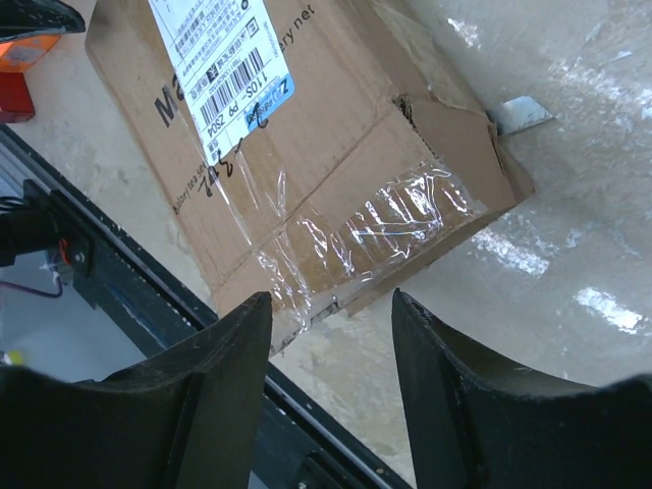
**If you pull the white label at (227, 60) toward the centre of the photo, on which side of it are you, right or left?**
Right

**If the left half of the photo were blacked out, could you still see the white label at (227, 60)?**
No

